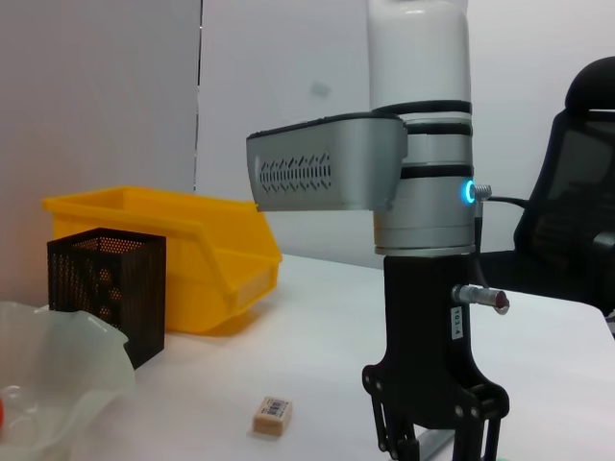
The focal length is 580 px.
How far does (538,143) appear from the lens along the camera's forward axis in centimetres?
241.5

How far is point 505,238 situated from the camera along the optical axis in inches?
96.61

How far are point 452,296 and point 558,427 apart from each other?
250 millimetres

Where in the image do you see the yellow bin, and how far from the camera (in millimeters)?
(208,254), 550 millimeters

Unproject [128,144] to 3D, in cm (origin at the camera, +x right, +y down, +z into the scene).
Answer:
(-23.2, -11.9, 79.2)

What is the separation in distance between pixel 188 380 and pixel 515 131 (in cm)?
223.5

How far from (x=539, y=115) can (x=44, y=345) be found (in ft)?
7.631

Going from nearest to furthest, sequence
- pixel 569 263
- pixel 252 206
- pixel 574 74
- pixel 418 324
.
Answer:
1. pixel 418 324
2. pixel 252 206
3. pixel 569 263
4. pixel 574 74

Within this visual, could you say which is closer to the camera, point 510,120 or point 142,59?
point 142,59

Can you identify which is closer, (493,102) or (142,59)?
(142,59)

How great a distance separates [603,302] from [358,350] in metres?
1.469

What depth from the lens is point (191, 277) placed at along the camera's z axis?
56.7cm

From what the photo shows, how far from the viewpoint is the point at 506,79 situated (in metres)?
2.412

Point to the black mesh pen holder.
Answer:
(106, 287)

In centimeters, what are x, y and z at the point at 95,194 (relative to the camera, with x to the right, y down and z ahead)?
(-23.2, -4.3, 66.7)

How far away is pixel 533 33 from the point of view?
2.357 m

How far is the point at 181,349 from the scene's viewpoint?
55.5 centimetres

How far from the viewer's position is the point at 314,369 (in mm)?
536

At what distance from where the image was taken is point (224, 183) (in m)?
0.956

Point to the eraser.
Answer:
(273, 414)
